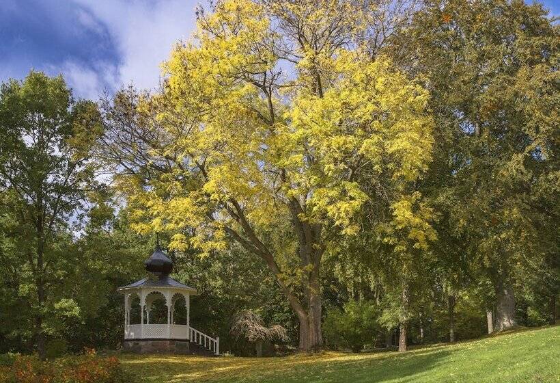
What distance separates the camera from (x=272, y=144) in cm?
1866

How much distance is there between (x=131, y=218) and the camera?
19.5 metres

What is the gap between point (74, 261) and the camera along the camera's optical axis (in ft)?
73.9

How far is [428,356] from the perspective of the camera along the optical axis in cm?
1572

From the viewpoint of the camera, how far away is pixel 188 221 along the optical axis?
18125mm

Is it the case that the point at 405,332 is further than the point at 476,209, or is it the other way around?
the point at 405,332

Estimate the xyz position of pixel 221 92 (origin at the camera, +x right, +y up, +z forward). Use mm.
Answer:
(-1913, 3233, 18844)

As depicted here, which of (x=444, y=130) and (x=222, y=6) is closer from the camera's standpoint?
(x=222, y=6)

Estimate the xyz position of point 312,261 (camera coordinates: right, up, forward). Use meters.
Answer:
(1.20, -2.58, 21.23)

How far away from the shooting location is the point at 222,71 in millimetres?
18641

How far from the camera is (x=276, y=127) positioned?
748 inches

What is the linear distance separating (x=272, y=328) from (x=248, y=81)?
1865cm

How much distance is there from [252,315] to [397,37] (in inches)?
736

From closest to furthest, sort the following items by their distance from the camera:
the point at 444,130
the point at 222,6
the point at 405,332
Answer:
the point at 222,6, the point at 444,130, the point at 405,332

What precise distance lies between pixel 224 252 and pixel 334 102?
19.2m

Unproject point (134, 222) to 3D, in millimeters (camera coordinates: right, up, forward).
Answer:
(-5118, -1091, 20188)

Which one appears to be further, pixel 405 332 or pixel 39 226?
pixel 405 332

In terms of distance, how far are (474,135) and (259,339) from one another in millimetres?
18773

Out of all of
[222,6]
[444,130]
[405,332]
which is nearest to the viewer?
[222,6]

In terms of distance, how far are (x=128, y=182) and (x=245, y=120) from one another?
15.5ft

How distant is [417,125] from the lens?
17578 millimetres

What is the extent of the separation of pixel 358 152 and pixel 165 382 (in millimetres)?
8340

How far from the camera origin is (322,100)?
17.2 m
